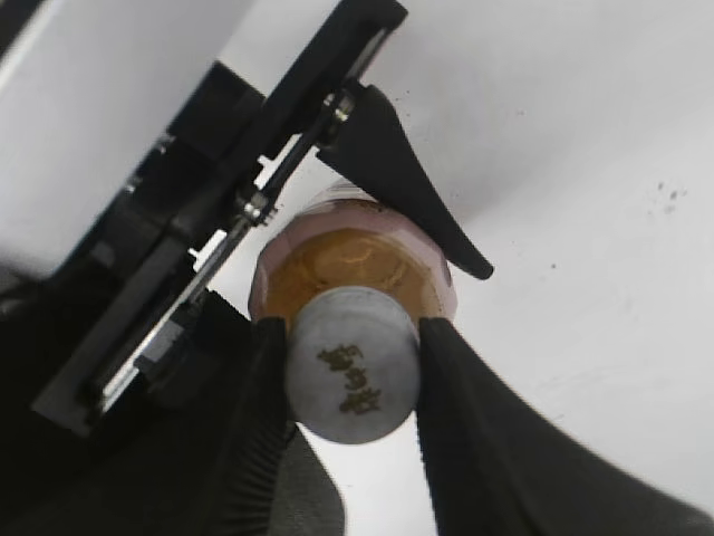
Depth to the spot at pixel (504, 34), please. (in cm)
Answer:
I'd say 29.7 cm.
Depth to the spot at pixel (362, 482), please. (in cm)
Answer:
I'd say 34.6 cm.
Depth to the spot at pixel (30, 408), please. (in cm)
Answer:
I'd say 15.6 cm.
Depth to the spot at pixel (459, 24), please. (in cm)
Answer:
I'd say 29.6 cm.
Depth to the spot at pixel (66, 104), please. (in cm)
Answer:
I'd say 7.3 cm.
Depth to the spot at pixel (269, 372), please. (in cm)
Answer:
I'd say 9.6 cm.
